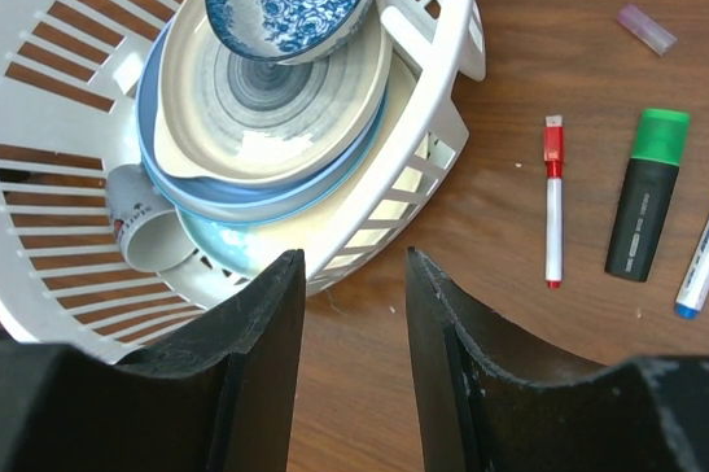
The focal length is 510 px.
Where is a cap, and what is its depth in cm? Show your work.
Pixel: (662, 127)
Edges: (655, 161), (665, 110)
Span in pixels = √((665 - 655)² + (161 - 110)²) = 52 px
Real span ≈ 3.2 cm
Distance = focal length × real span / span in pixels = 510 × 3.2 / 52 = 31.4 cm
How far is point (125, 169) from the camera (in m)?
0.454
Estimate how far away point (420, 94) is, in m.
0.220
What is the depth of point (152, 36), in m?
0.493
